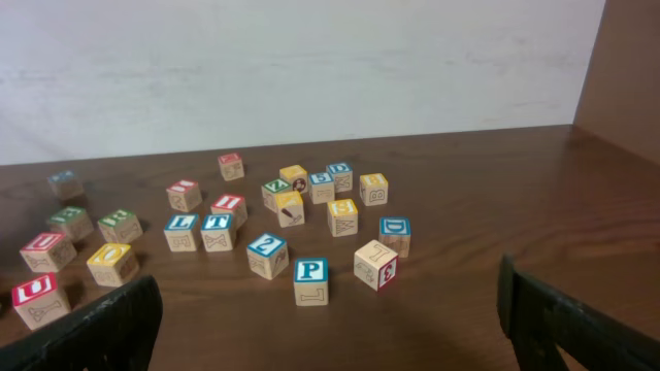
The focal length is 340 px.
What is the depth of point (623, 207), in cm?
41.2
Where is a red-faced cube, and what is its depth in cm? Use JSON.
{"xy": [48, 253], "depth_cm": 33.8}
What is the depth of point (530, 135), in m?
0.615
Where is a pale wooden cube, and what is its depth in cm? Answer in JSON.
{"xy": [376, 258], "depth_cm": 30.9}
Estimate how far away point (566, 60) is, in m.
0.605
